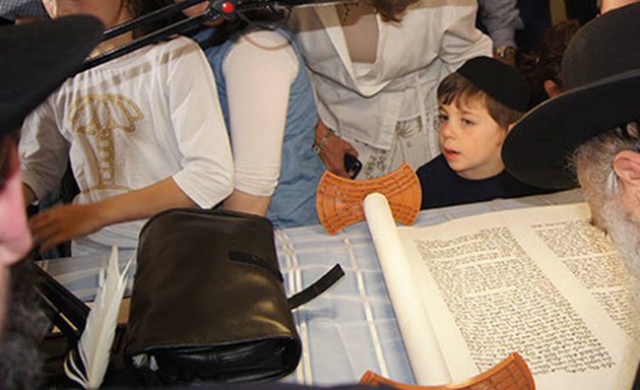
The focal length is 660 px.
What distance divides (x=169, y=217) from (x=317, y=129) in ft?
2.31

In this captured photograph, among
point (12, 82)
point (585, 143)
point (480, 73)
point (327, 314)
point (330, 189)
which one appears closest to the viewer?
point (12, 82)

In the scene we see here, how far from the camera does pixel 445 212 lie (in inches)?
57.6

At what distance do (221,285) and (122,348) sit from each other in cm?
18

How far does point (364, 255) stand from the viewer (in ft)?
4.33

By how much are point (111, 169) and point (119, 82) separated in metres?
0.19

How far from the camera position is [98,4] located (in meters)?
1.33

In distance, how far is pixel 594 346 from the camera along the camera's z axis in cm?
100

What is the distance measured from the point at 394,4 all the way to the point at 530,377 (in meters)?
0.96

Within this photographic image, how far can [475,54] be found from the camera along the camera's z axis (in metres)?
1.79

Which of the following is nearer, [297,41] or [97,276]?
[97,276]

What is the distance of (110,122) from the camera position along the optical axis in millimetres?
1424

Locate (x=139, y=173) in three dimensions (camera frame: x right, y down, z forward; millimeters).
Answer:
(-399, -48, 1463)

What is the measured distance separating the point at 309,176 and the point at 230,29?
40 cm

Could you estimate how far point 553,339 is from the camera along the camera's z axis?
1017mm

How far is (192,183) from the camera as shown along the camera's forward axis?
1.38 metres

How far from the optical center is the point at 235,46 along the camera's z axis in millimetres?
1397

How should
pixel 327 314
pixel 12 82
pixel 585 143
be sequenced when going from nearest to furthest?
pixel 12 82, pixel 585 143, pixel 327 314

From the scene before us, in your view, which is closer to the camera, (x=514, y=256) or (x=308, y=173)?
(x=514, y=256)

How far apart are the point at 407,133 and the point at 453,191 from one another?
8.5 inches

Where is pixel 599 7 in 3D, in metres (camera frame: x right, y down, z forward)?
(0.57, -0.38, 1.34)

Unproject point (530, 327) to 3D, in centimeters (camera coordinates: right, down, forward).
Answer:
(33, 21, 104)

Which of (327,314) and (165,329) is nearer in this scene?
(165,329)
